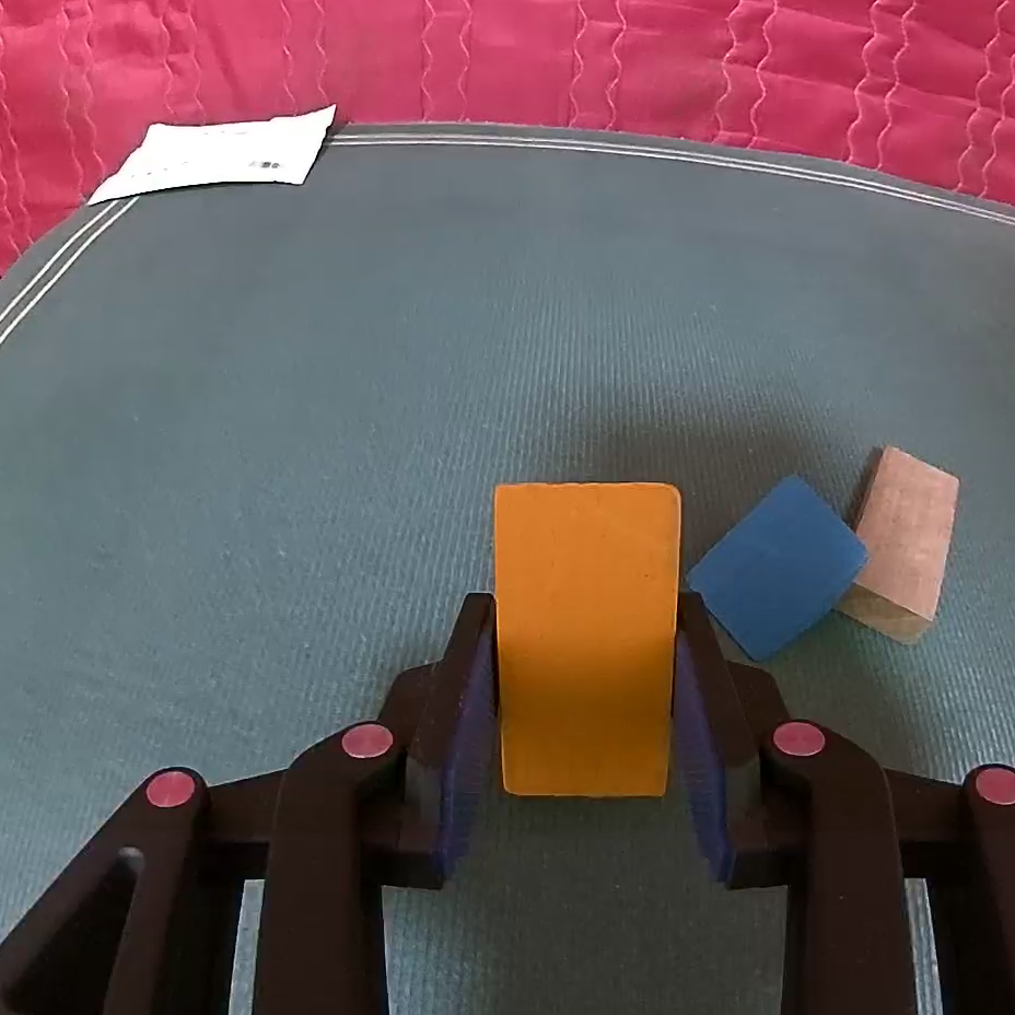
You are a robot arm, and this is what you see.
the orange block located at column 587, row 558 - width (mm) = 29
depth at the blue block located at column 777, row 573 (mm) = 157
the blue block located at column 777, row 573 → the orange block located at column 587, row 558 length (mm) = 70
the orange block located at column 587, row 558 depth from viewpoint (mm) = 105
